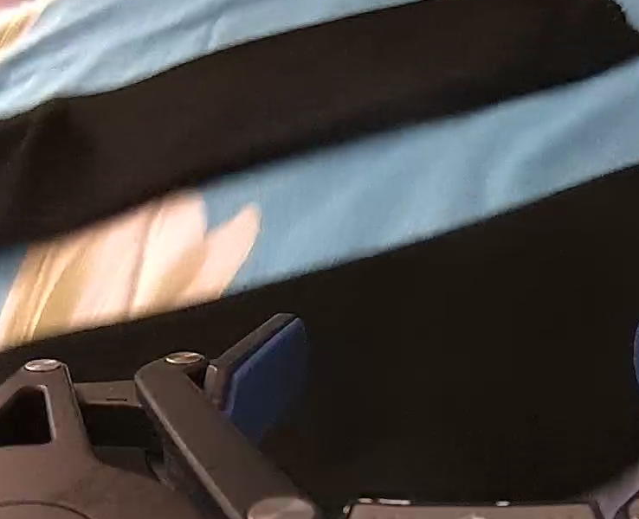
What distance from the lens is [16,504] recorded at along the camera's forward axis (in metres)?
0.06

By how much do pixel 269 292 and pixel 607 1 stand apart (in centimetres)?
24.6

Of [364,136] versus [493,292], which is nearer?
[493,292]

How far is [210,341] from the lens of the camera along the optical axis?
22.5 centimetres

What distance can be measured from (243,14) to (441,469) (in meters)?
0.32

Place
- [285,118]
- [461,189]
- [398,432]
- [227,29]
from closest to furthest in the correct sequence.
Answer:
[398,432] < [461,189] < [285,118] < [227,29]

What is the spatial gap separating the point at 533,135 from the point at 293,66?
134mm

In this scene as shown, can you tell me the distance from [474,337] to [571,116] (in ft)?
0.41

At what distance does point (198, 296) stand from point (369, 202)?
77 millimetres

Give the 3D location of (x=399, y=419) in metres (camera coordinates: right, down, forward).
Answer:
(0.023, 0.049, 0.195)

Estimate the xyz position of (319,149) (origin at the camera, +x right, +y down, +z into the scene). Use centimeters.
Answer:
(-0.1, -4.9, 28.9)

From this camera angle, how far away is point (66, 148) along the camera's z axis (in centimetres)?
32.2

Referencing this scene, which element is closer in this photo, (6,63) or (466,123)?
(466,123)

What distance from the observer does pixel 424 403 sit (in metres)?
0.20

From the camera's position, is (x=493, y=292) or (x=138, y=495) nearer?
(x=138, y=495)

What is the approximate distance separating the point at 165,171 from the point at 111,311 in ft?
0.25

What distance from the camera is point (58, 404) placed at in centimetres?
8.5

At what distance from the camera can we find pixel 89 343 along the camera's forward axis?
0.23 m

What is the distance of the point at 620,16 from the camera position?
308 millimetres

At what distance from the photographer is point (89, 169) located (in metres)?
0.31

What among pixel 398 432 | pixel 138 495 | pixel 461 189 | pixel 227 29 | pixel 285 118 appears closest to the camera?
pixel 138 495

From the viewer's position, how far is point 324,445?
7.65 inches

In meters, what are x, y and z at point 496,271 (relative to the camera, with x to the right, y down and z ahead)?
(0.061, 0.004, 0.221)
